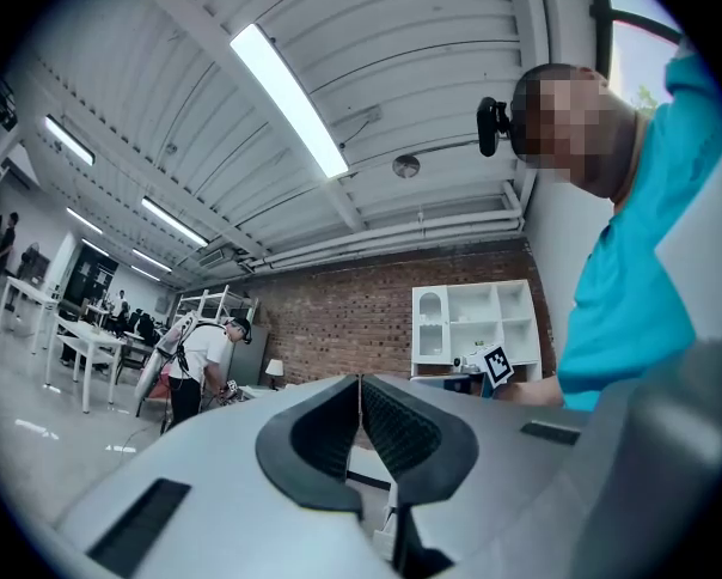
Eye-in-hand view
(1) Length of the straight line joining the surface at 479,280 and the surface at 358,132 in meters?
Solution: 1.76m
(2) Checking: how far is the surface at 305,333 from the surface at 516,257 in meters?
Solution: 2.64m
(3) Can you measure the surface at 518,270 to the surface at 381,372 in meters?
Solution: 1.75m
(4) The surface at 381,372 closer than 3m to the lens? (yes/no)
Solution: yes
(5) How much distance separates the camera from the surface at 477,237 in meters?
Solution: 1.71m
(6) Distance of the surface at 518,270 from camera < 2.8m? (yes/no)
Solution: yes
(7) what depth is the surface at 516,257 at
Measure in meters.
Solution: 1.57m
